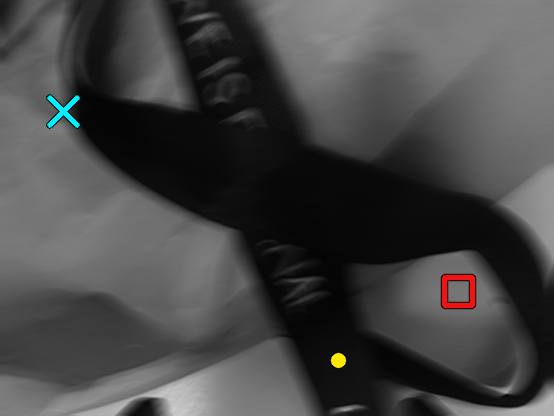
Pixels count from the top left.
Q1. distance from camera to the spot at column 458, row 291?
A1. roughly 5 inches

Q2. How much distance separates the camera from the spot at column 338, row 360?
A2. roughly 4 inches

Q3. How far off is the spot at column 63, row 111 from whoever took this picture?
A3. roughly 4 inches

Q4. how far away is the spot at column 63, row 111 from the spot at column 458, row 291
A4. roughly 6 inches

